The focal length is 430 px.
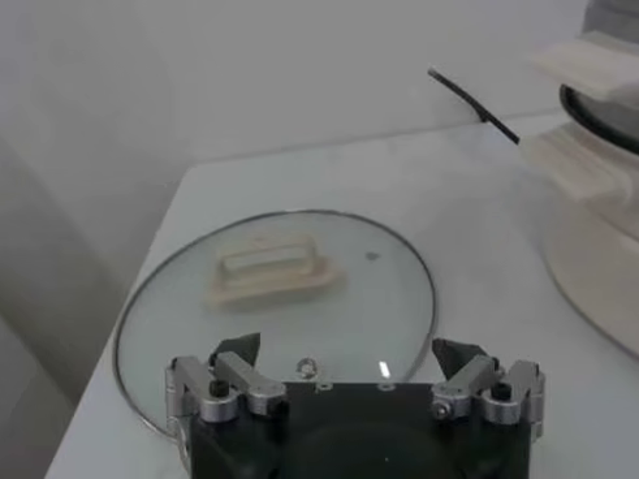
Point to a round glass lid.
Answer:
(276, 293)

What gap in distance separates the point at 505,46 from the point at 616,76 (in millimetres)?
422

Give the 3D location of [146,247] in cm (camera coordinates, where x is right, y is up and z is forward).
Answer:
(-29.2, -1.4, 72.5)

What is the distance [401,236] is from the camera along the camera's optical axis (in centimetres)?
43.9

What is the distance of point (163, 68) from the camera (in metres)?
0.568

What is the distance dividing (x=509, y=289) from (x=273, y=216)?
0.260 meters

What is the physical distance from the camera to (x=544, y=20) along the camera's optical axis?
562 mm

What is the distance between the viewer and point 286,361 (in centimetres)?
33.0

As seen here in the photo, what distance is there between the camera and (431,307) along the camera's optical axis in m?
0.358

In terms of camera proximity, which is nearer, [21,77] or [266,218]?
[266,218]

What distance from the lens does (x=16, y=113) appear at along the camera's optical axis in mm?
584

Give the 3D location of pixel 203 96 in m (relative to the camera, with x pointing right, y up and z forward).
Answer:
(-0.160, 0.197, 0.593)

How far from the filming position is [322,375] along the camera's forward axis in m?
0.316

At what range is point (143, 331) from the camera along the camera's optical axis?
374mm

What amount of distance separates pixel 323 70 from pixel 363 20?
8.2cm

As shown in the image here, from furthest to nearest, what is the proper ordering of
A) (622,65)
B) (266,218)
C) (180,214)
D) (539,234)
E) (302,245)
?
(180,214)
(266,218)
(539,234)
(302,245)
(622,65)

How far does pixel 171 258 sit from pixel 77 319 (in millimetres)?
479

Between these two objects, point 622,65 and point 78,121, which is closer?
point 622,65
